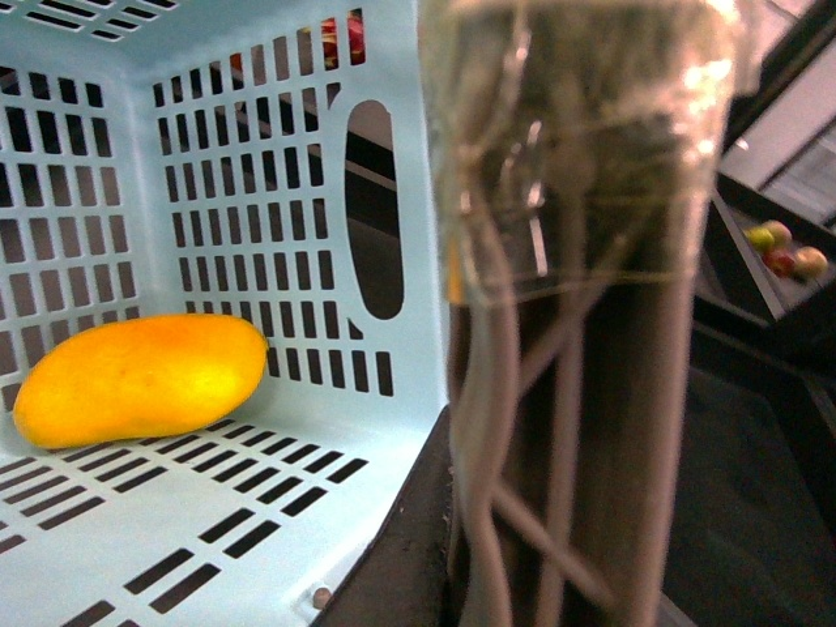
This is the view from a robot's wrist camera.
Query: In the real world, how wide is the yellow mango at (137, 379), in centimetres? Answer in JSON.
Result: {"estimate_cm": 6.5}
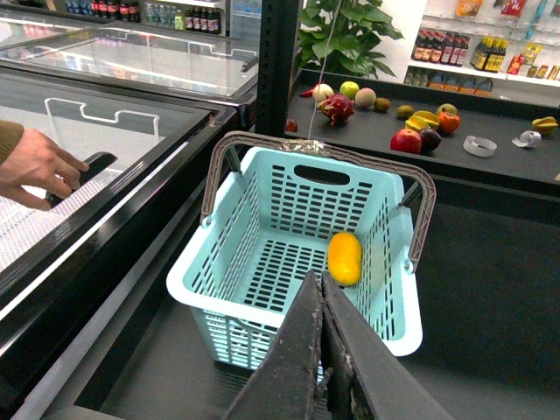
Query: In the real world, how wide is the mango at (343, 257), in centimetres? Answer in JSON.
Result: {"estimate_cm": 6.3}
